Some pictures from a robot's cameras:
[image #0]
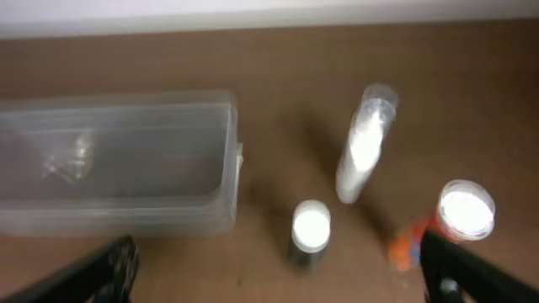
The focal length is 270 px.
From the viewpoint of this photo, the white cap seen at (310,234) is 8.2 inches away.
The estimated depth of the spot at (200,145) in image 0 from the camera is 15.0 inches.
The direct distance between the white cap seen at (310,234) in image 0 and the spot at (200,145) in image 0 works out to 8.9 inches.
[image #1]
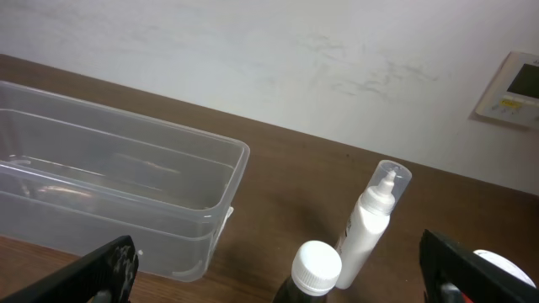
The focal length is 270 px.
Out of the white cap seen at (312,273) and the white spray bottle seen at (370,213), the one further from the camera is the white spray bottle.
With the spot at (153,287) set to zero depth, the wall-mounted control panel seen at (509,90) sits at 10.6 inches.
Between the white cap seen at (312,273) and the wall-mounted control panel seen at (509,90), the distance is 23.5 inches.
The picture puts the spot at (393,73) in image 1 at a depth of 21.2 inches.
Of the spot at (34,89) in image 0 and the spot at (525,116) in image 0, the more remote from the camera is the spot at (34,89) in image 0.
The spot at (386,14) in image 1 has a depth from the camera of 19.5 inches.
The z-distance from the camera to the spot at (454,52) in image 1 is 19.9 inches.
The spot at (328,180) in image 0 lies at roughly 14.1 inches from the camera.
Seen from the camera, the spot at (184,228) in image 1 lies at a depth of 8.4 inches.
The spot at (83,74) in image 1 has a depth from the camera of 25.6 inches.
